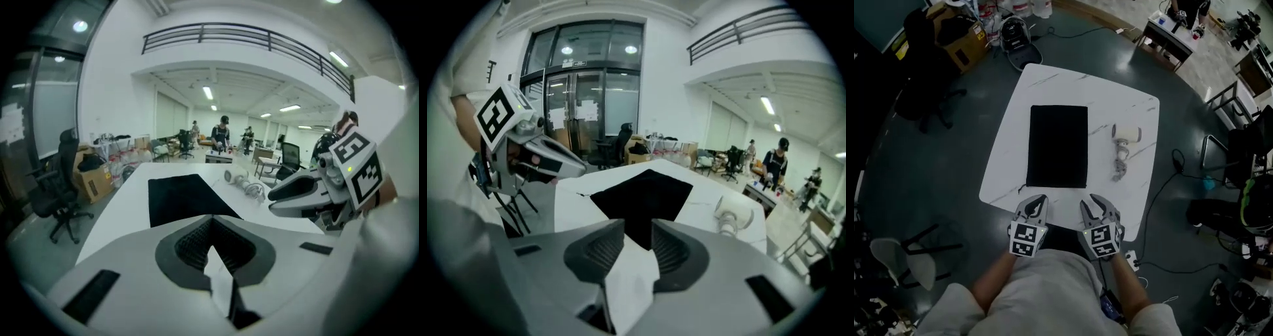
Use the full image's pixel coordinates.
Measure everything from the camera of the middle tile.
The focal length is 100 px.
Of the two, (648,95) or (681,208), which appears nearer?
(681,208)

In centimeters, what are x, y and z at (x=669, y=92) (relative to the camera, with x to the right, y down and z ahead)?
(81.2, -194.0, 207.4)

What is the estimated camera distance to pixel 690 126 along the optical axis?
256.1 centimetres

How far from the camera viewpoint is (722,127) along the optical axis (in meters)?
2.907

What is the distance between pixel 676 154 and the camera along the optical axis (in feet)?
7.245

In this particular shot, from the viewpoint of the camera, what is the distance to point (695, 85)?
201.6cm

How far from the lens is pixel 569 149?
2.374 meters

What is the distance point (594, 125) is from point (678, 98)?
7.583 ft

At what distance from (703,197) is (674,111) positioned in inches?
104.15

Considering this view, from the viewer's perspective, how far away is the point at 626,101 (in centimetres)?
225.7

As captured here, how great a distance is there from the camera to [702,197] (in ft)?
1.137

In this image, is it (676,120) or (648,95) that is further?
(676,120)

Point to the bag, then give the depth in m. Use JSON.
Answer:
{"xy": [646, 193], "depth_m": 0.353}

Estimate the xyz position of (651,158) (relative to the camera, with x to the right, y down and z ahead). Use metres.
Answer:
(0.288, -0.209, 1.948)

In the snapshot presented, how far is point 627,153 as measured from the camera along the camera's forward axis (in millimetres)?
1951

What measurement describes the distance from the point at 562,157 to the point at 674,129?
2840 mm

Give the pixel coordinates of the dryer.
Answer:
(734, 216)

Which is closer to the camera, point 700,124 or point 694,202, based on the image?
point 694,202

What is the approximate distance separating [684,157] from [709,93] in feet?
7.923
